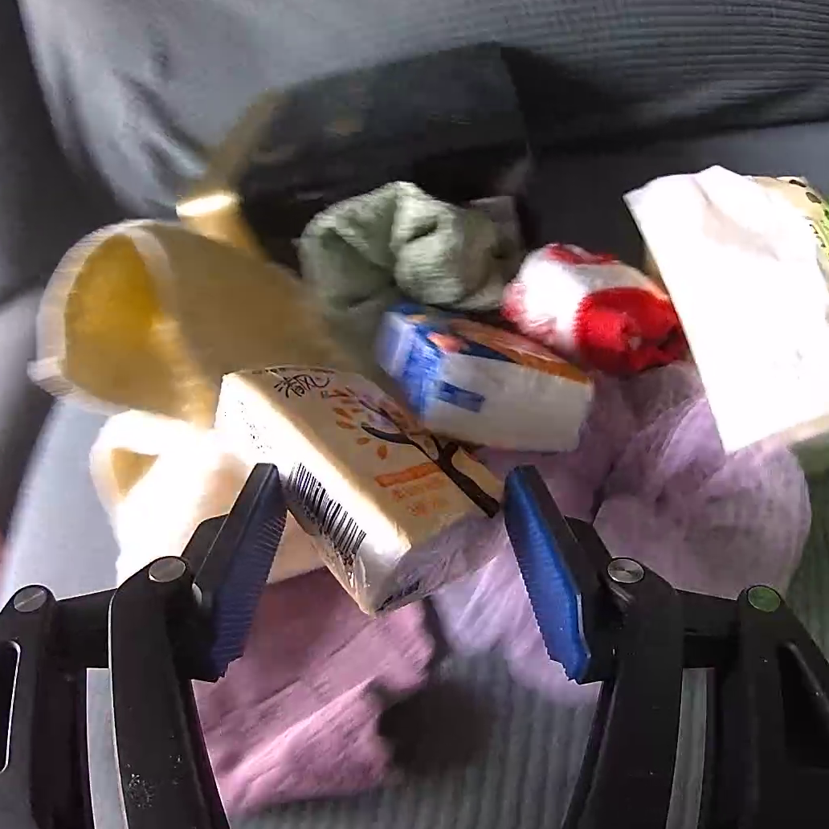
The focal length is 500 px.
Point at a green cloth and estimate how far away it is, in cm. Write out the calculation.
Position in the image: (408, 247)
Edges: (314, 295), (517, 215)
Span in pixels = sqrt((517 - 314)**2 + (295 - 215)**2) = 218 px
Actual span ~ 8.0 cm
Distance from the camera = focal length * actual span / span in pixels = 500 * 8.0 / 218 = 18.3 cm
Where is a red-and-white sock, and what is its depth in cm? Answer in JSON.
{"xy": [602, 312], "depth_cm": 14.2}
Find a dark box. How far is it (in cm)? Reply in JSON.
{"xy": [400, 118], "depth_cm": 17.6}
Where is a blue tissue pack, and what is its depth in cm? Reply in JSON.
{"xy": [480, 383], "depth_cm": 12.6}
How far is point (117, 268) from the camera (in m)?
0.151
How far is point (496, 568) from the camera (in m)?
0.131
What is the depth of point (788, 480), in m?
0.102
